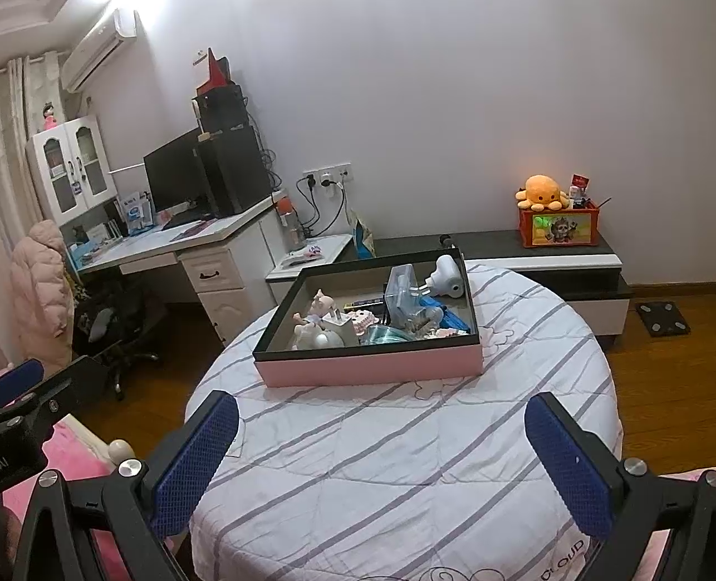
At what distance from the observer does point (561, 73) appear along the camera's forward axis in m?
1.011

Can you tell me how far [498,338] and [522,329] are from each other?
0.037 m

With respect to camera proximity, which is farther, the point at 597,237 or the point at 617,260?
the point at 597,237

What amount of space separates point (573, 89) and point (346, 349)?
142.2 centimetres

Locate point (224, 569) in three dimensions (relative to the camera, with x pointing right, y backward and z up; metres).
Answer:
(-0.138, -0.236, -0.272)

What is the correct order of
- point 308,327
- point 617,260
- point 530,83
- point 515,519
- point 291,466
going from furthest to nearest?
point 530,83 → point 617,260 → point 308,327 → point 291,466 → point 515,519

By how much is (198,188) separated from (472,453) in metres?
1.759

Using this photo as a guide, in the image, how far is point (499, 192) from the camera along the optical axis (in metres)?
1.371

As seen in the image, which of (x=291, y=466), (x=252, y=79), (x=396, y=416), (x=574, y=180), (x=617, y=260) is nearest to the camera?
(x=291, y=466)

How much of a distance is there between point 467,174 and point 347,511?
4.601 ft

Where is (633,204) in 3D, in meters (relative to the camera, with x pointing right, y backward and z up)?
(1.254, -1.162, 0.408)

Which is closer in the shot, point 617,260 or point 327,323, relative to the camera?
point 327,323

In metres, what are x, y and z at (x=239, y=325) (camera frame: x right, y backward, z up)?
(-0.537, -1.482, -0.154)

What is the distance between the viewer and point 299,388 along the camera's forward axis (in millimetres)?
423

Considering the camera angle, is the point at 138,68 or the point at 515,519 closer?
the point at 515,519

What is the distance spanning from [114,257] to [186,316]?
849 mm

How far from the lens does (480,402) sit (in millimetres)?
335

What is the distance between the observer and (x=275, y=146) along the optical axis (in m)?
1.555

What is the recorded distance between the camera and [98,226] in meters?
2.000

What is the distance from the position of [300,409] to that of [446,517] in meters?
0.215

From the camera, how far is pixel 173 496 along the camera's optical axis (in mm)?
65

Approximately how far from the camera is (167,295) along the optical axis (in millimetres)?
2443

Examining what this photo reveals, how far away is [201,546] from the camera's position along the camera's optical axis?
0.262 metres
